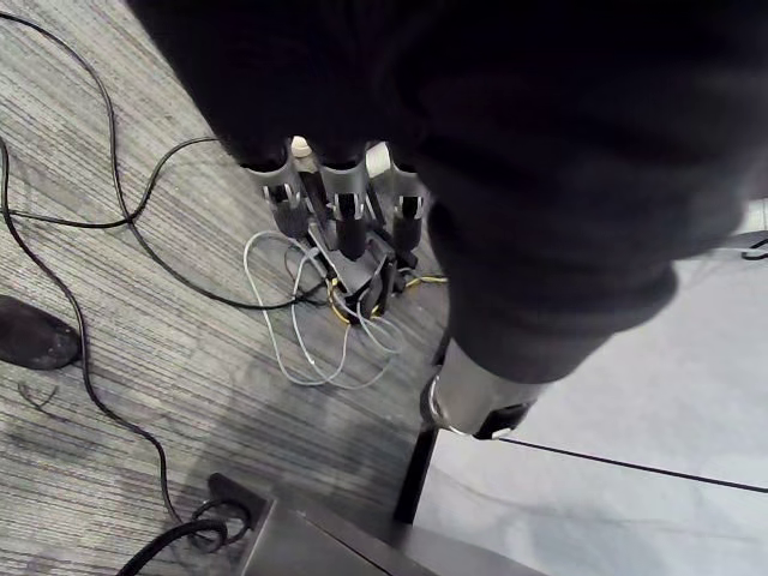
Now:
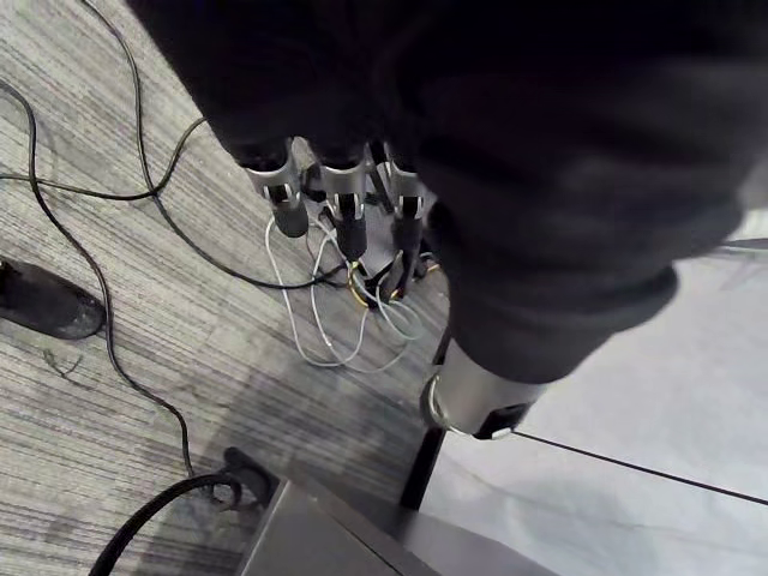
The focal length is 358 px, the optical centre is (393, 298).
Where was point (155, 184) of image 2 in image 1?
[130, 211]
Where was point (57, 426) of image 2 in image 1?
[32, 461]
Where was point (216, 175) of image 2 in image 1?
[192, 201]
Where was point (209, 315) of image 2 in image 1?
[188, 338]
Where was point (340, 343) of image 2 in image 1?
[323, 361]
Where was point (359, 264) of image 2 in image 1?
[338, 282]
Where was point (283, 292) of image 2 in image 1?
[263, 312]
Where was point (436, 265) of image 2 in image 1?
[415, 280]
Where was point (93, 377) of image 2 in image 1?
[68, 408]
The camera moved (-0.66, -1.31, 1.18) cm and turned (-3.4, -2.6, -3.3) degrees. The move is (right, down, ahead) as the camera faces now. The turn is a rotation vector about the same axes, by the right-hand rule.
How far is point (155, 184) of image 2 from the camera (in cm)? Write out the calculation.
In image 1: (130, 211)
Lens distortion: small
Without the rotation = (130, 211) rotated by (3.4, 2.6, 3.3) degrees = (156, 177)
Disparity in y = 177 - 184 = -7 px, too small to triangulate
Estimated depth ≈ 50.1 cm
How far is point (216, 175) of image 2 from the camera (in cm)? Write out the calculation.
In image 1: (192, 201)
Lens distortion: small
Without the rotation = (192, 201) rotated by (3.4, 2.6, 3.3) degrees = (216, 169)
Disparity in y = 169 - 175 = -6 px, too small to triangulate
Estimated depth ≈ 55.3 cm
